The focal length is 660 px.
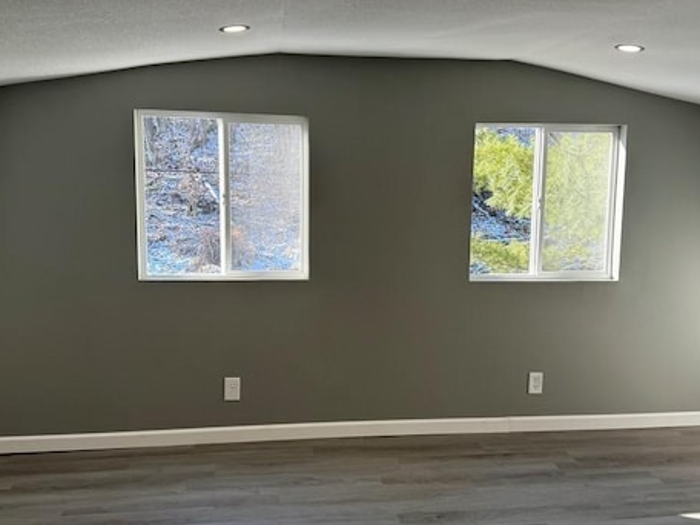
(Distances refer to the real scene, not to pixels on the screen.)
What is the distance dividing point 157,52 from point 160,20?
0.69 m

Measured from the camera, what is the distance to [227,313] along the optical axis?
3671 mm

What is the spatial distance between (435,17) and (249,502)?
2248 millimetres

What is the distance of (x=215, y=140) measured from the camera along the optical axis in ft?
12.0

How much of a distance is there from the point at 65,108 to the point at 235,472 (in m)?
2.07

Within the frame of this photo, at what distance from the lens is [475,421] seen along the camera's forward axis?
389cm

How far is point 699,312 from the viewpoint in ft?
13.1

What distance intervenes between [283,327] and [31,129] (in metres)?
1.67

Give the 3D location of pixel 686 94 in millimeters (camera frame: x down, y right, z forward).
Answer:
(-947, 1900, 3675)

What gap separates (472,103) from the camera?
3.72 metres

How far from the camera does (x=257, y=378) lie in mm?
3718

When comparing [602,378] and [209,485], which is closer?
[209,485]

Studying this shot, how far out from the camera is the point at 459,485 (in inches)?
126

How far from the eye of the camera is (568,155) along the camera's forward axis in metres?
3.91

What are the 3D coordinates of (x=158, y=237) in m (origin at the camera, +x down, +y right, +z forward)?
(-0.14, -1.06, 3.65)

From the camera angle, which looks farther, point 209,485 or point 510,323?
point 510,323

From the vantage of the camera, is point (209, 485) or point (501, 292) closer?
point (209, 485)

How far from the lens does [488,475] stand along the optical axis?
3316 millimetres

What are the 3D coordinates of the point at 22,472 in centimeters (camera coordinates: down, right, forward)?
(105, -164, 331)

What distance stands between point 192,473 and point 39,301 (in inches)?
48.4

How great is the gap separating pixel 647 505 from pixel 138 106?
320 centimetres
